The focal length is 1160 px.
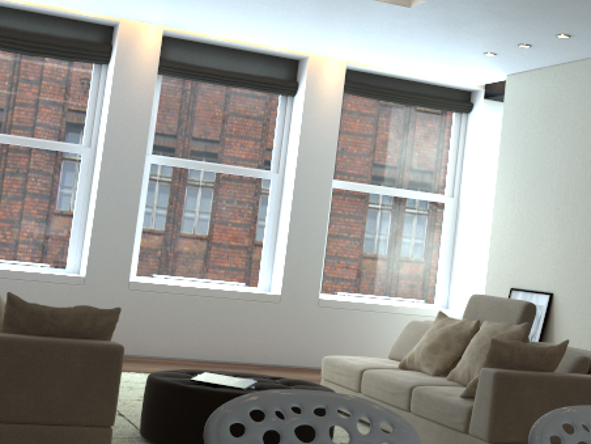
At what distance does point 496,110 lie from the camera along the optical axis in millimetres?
12012

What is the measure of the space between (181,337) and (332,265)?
176 centimetres

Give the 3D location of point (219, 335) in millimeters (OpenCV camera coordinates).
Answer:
(-703, 1056, 11076)

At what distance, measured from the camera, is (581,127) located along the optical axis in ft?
31.5

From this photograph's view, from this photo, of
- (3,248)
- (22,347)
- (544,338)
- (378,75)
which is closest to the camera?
(22,347)

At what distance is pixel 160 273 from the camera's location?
11224mm

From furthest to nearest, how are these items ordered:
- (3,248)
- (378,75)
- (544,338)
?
(378,75)
(3,248)
(544,338)

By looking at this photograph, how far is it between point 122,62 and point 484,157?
3837mm

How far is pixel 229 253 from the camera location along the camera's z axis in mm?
11440

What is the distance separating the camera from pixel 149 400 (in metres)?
6.33

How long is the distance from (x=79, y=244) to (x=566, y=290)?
176 inches

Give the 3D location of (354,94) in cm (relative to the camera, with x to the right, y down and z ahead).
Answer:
(61, -130, 1180)

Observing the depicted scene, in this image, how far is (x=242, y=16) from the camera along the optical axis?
9.71 metres

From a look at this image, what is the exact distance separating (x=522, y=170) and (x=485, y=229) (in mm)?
1617

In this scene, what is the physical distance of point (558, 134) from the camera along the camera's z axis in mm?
9929

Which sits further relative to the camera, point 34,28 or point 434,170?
point 434,170

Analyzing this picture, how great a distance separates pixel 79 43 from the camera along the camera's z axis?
10824 millimetres

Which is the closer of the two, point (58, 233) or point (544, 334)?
point (544, 334)

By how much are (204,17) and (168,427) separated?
474 cm

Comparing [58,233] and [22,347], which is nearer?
[22,347]

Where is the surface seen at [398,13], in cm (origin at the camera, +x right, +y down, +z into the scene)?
(79, -160, 882)

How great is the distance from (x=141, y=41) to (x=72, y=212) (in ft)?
5.58

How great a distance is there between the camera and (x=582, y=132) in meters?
9.58
